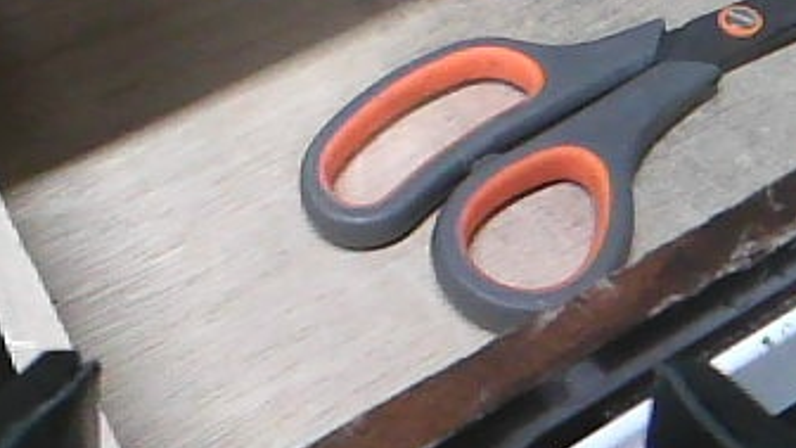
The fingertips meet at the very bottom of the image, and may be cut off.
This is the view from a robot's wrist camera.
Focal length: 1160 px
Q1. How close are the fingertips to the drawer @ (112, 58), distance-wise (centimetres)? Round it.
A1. 23 cm.

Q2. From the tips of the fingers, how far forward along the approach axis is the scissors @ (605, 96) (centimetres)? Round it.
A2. Something like 18 cm.

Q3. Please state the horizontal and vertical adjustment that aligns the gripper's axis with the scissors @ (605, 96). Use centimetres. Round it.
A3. It's 6 cm to the right and 3 cm down in the gripper's frame.

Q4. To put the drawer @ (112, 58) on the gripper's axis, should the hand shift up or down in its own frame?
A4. For pointing at the drawer @ (112, 58), the required vertical shift in the end effector's frame is down.

